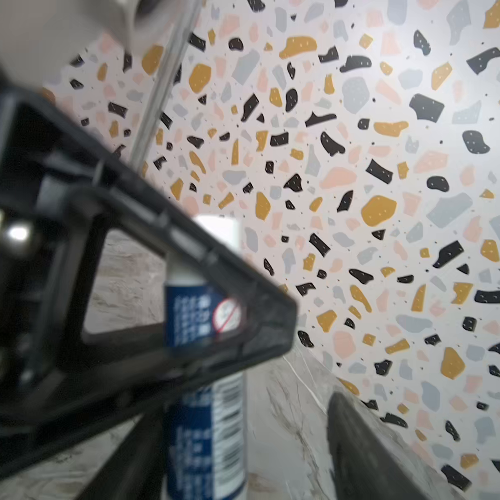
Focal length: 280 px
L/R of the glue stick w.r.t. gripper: Left.
